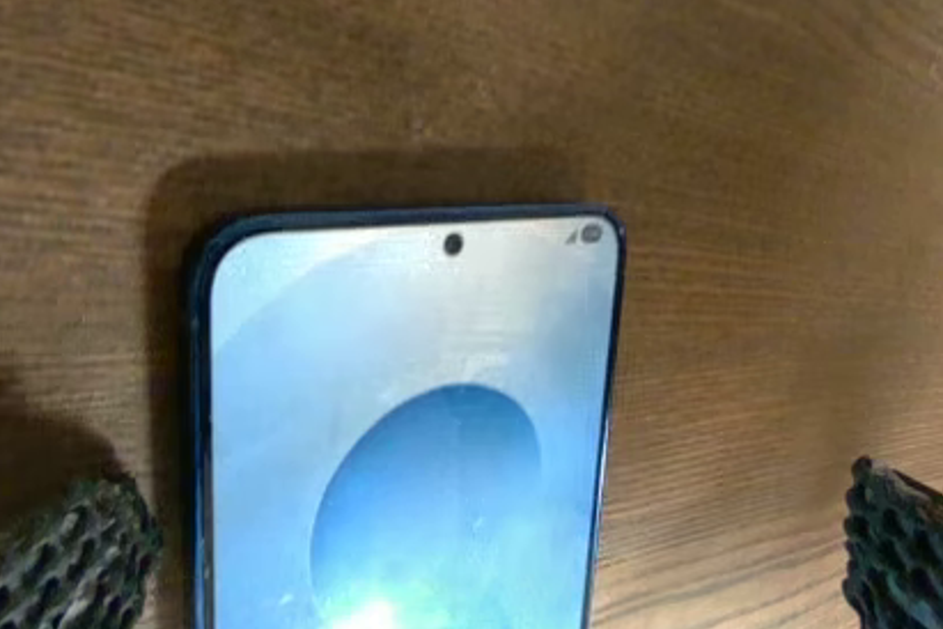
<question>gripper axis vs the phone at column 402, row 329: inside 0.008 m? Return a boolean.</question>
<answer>False</answer>
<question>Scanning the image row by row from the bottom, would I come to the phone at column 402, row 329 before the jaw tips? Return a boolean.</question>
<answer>False.</answer>
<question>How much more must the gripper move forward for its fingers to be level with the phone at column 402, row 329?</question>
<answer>Roughly 2.2 cm.</answer>
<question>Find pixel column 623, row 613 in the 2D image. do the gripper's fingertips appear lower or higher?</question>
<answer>Higher.</answer>
